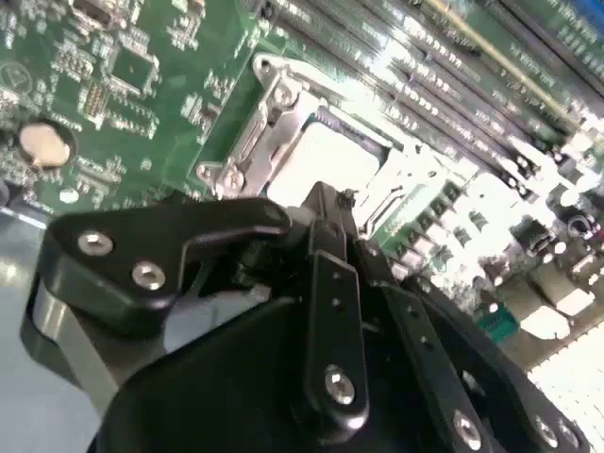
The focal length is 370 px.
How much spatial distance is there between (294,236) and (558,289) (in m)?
0.157

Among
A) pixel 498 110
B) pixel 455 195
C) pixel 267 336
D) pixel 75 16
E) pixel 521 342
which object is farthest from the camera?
pixel 521 342

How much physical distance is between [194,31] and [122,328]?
10.6cm

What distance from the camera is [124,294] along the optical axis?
6.4cm

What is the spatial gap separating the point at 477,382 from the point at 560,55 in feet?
0.408

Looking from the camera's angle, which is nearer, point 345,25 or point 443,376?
point 443,376

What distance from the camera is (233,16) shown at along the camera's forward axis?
126mm

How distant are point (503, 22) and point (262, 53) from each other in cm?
8.6

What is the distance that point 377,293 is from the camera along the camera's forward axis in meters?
0.100

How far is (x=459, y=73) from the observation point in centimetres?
14.0

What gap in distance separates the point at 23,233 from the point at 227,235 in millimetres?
136

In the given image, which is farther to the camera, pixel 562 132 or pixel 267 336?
pixel 562 132

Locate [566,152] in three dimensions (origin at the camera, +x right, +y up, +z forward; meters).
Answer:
(0.115, 0.031, 0.159)

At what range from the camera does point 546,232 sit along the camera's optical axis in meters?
0.180

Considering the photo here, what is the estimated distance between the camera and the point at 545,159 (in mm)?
159

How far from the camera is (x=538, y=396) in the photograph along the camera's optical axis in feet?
0.281

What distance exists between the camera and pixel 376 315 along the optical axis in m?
0.097

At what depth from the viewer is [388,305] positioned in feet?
0.304

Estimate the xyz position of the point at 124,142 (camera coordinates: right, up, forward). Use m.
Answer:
(-0.071, 0.033, 0.150)

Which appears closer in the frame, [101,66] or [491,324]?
[101,66]

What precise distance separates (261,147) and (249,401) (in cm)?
10.8

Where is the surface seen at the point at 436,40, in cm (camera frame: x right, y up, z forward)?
(4.9, 6.6, 13.4)

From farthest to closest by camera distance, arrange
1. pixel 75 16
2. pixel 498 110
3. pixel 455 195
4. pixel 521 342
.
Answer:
pixel 521 342, pixel 455 195, pixel 498 110, pixel 75 16
